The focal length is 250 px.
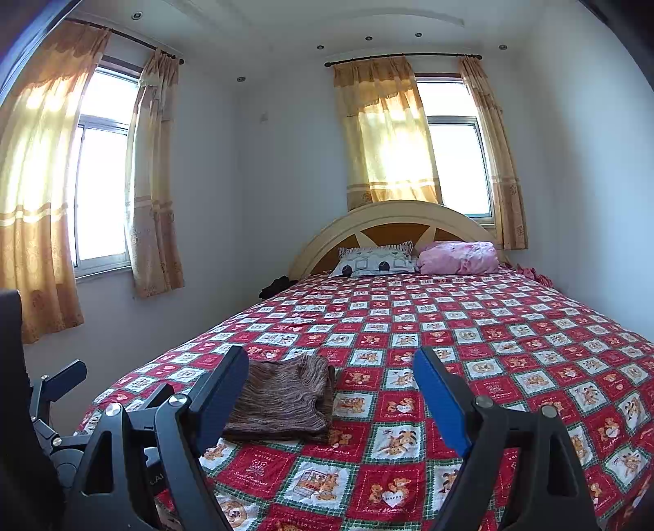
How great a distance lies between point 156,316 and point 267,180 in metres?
1.543

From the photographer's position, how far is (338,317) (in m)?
0.965

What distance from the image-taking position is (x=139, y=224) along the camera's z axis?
3.763ft

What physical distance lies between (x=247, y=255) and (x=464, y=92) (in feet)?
8.666

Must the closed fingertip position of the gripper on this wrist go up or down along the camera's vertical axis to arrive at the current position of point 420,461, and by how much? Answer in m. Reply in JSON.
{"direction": "down", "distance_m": 0.215}

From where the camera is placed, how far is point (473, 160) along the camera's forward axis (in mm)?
1711

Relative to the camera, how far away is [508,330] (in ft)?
1.974

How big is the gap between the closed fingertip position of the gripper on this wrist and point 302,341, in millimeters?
642

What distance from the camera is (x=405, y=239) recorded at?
1900mm

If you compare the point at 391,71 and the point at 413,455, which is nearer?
the point at 413,455

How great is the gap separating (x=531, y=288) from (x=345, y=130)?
184.3 cm

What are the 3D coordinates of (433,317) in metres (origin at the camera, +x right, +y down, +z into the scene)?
(0.358, 0.126, 0.818)

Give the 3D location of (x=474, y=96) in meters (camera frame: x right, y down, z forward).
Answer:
(1.232, -1.575, 1.439)

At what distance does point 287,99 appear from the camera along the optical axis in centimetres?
198.4

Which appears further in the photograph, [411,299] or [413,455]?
[411,299]

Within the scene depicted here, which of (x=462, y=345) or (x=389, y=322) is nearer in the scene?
(x=462, y=345)

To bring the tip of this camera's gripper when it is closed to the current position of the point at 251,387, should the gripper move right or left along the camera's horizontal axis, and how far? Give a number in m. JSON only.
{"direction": "left", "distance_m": 0.156}

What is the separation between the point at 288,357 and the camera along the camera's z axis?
65.5cm

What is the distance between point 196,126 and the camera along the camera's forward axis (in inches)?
63.77

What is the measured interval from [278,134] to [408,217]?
56.96 inches

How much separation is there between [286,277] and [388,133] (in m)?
1.546

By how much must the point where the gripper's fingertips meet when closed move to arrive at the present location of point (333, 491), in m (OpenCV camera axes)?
(0.004, 0.236, 0.112)

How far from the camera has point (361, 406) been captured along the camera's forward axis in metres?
0.425

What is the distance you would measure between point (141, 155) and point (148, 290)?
0.859m

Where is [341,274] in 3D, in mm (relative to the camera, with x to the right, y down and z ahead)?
(81, -50, 1804)

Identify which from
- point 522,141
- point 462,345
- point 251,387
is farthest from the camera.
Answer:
point 522,141

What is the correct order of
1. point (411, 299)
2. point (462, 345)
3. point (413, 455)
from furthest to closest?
1. point (411, 299)
2. point (462, 345)
3. point (413, 455)
